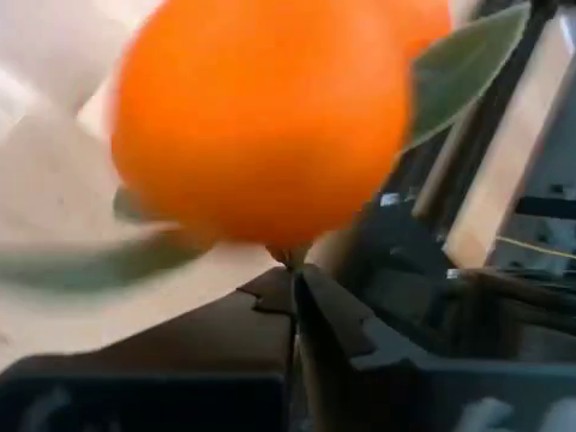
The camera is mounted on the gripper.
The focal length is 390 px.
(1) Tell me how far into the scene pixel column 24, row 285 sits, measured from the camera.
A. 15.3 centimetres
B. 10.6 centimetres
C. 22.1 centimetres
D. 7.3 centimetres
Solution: A.
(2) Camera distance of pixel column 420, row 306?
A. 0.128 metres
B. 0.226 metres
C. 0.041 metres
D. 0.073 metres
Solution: B.
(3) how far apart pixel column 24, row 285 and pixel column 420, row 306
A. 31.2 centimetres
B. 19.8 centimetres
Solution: B.
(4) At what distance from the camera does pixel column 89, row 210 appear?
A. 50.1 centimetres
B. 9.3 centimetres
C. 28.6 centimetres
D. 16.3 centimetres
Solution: D.
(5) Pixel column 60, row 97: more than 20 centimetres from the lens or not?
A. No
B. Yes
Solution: A.
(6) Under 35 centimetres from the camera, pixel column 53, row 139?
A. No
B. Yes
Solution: B.
